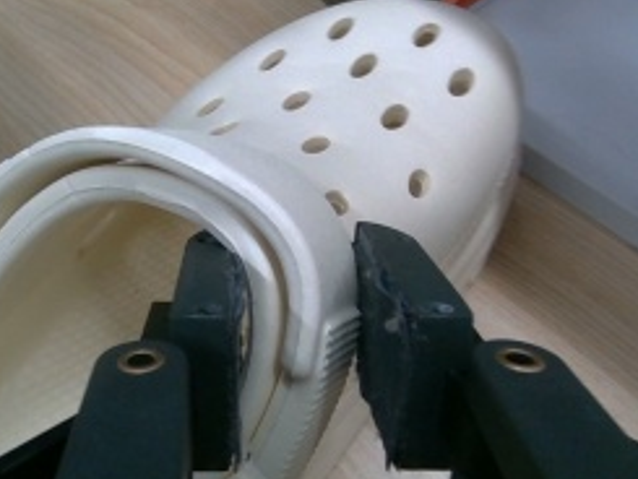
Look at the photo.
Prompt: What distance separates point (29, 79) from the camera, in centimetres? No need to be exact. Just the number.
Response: 25

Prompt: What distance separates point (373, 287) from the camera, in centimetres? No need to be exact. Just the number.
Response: 9

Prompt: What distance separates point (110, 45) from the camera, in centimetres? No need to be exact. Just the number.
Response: 26

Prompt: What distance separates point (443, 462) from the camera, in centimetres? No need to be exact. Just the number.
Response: 8

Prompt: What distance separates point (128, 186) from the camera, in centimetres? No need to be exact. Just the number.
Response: 10

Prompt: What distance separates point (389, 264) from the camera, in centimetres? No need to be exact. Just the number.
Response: 9

